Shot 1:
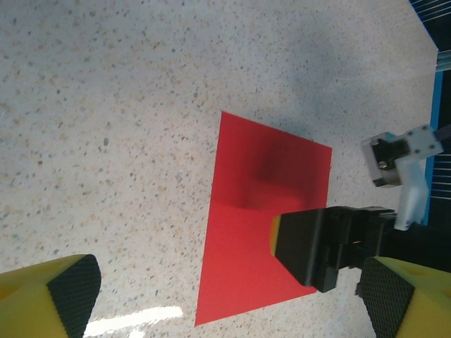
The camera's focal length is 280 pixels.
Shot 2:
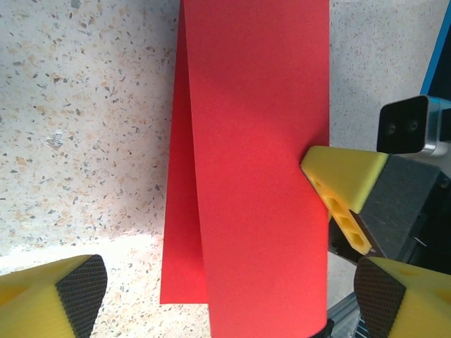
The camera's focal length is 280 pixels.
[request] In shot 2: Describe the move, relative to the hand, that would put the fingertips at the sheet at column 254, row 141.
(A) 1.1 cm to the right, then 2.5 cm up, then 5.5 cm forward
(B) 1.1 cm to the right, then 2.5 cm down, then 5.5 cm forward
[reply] (A) 1.1 cm to the right, then 2.5 cm up, then 5.5 cm forward
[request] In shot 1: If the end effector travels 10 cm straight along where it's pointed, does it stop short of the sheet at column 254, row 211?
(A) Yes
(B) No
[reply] (A) Yes
